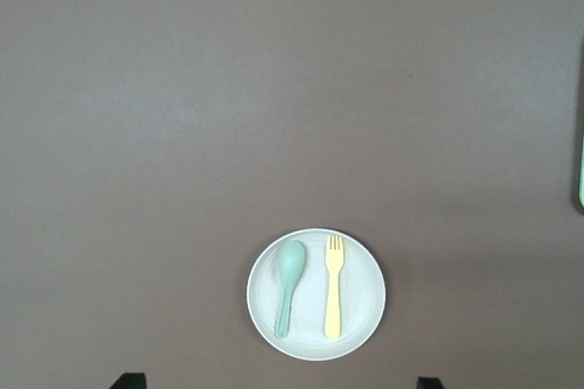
- Can you tell me if the plate at [361, 279] is narrow enough for a gripper that opens to 8 cm? True or false?
= False
- Along the camera's axes, how far is it from the spoon at [293, 252] to the fork at [335, 246] in each of left/right, up/down and forward/back? Answer in cm. Use signs: + is right and up and forward.
= (6.0, 0.8, 1.0)
- Imagine sliding the spoon at [293, 252] to where the plate at [361, 279] is: how far left/right, up/down and forward/back does it go, by the camera's axes? Answer in cm. Count right and up and forward as positive.
= (9.9, -4.1, 2.3)
